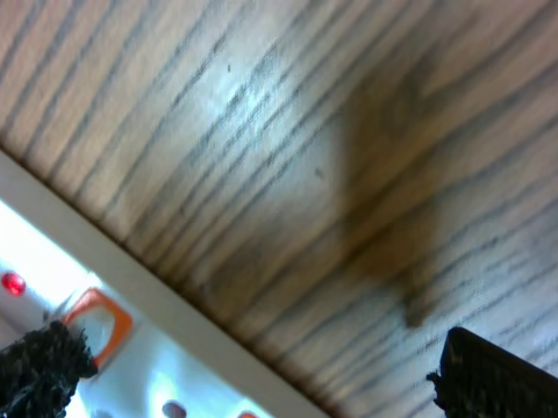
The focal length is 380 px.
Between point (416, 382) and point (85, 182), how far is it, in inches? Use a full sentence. The real-world distance between point (85, 182) and point (416, 382) is approximately 4.6 in.
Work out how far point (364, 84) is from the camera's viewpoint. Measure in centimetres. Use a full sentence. Looking through the camera, point (364, 84) is about 9.5 cm away.
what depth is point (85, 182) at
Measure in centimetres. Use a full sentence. The range from the camera to point (85, 182) is 11.0 cm.
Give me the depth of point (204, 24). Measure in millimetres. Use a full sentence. The distance between the lens and point (204, 24) is 95 mm.
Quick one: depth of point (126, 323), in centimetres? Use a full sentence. In this image, the depth of point (126, 323) is roughly 9.8 cm.
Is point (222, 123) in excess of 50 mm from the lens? yes
